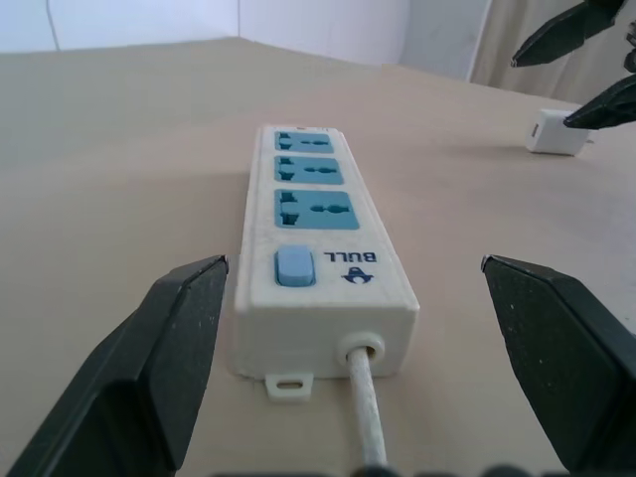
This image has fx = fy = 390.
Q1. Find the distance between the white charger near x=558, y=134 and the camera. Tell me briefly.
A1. Estimated at 0.352 m.

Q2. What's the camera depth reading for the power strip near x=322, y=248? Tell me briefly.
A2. Roughly 0.140 m from the viewpoint.

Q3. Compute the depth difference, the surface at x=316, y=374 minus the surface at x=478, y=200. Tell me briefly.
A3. Estimated -0.138 m.

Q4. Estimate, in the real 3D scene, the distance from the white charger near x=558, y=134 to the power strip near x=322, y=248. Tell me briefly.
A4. About 0.318 m apart.

